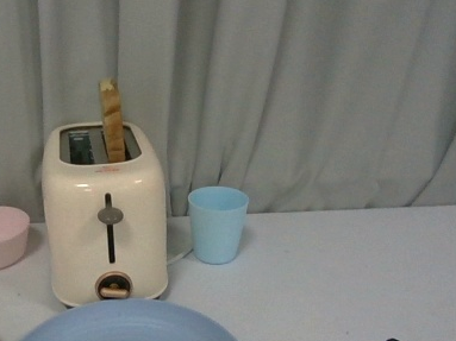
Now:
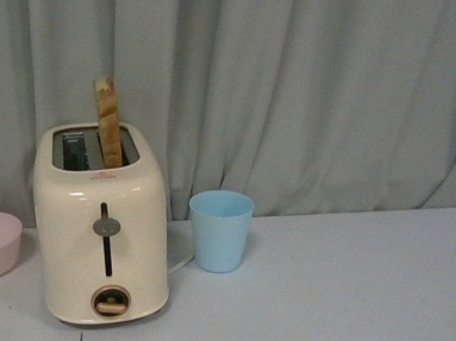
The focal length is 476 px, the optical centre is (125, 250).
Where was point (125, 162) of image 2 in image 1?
[128, 157]
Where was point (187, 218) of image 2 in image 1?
[186, 213]
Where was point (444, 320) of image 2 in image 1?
[427, 307]
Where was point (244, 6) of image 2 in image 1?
[240, 13]
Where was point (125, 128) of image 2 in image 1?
[128, 127]
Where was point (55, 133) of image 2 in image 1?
[62, 131]
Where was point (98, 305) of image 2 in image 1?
[101, 290]
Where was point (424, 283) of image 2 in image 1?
[410, 274]
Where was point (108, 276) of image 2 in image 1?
[112, 262]
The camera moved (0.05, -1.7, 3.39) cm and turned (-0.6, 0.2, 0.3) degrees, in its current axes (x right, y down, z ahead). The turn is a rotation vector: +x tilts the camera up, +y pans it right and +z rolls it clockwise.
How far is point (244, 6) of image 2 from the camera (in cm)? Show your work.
Same point in image 1: (240, 13)
Lens distortion: small
With the camera's turn undone = (240, 13) rotated by (0.6, -0.2, -0.3) degrees = (238, 6)
Shift in x = 238 - 244 = -6 px, too small to triangulate
Depth ≈ 53.0 cm
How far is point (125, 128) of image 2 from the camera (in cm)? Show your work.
Same point in image 1: (128, 127)
Lens distortion: small
With the camera's turn undone = (128, 127) rotated by (0.6, -0.2, -0.3) degrees = (126, 122)
Shift in y = 122 - 128 = -6 px, too small to triangulate
Depth ≈ 55.9 cm
